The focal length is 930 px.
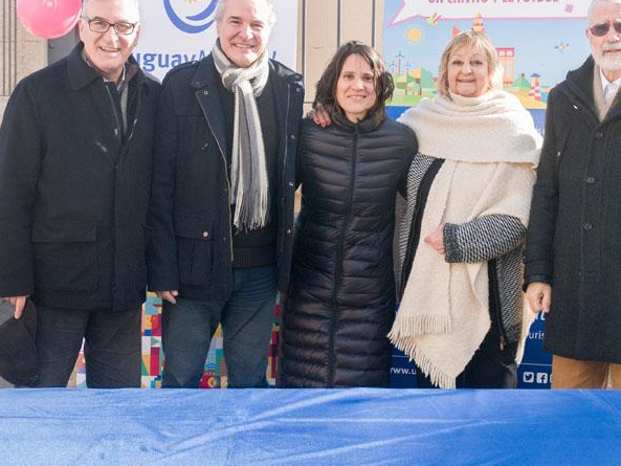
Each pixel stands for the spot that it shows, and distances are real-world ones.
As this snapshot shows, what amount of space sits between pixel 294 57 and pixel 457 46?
51.5 inches

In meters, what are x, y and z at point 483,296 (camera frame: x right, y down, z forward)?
(0.65, 0.24, 3.49)

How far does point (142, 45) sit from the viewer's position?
4598mm

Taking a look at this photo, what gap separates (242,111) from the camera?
3.45 metres

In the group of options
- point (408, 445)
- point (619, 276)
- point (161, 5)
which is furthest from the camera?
point (161, 5)

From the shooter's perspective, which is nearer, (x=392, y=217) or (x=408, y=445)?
(x=408, y=445)

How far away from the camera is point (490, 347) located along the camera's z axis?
354 centimetres

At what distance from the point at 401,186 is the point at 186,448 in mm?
1809

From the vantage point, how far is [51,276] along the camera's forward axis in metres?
3.21

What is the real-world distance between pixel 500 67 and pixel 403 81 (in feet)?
3.30

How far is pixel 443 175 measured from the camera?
11.5ft

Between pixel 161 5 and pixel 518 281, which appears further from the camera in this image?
pixel 161 5

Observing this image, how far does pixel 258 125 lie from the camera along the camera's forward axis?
11.3ft

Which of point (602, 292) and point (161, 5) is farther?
point (161, 5)

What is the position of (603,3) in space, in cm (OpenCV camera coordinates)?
(100, -78, 312)

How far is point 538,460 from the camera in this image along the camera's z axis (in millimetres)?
2015

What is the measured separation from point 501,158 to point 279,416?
5.28 ft

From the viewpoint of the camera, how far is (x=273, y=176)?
351cm

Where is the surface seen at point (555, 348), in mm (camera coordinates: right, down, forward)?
(875, 412, 3283)

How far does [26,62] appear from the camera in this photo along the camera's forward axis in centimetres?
891

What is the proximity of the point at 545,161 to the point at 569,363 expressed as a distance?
0.74 metres

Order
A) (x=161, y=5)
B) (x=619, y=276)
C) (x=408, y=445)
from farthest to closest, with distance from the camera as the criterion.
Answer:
(x=161, y=5), (x=619, y=276), (x=408, y=445)

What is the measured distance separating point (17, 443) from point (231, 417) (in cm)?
50
